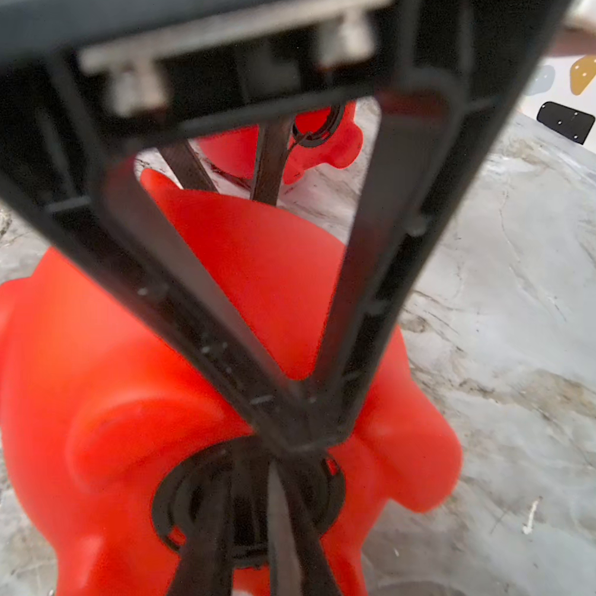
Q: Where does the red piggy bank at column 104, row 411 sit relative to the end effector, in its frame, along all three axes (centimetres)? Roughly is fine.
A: left by 2 cm / up by 4 cm / back by 2 cm
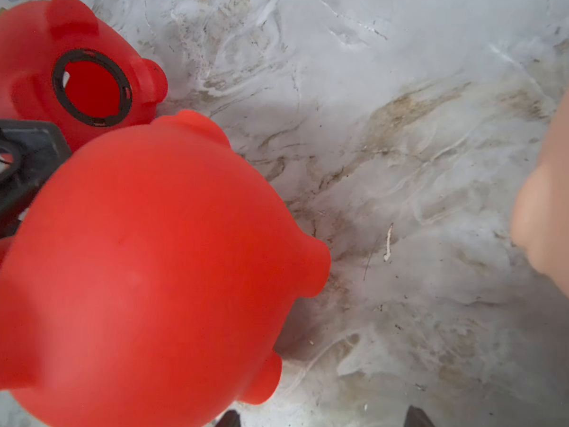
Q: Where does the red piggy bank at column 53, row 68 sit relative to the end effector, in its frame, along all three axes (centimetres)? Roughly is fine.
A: left by 17 cm / up by 9 cm / forward by 16 cm
